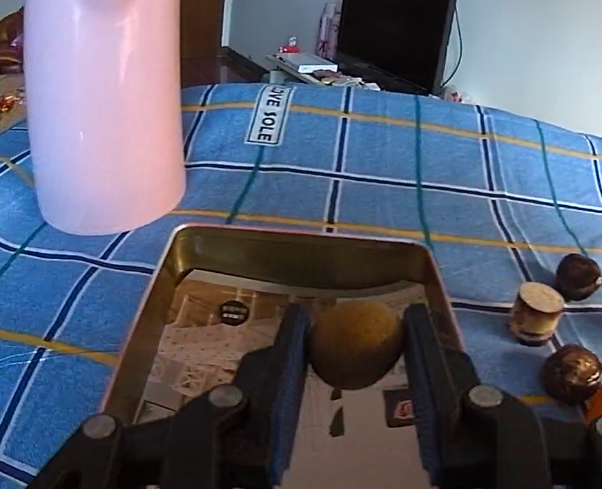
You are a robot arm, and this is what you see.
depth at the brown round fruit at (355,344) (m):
0.106
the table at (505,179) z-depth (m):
0.396
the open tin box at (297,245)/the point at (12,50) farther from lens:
point at (12,50)
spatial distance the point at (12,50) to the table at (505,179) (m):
3.460
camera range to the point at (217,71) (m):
3.632
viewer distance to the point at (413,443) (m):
0.183
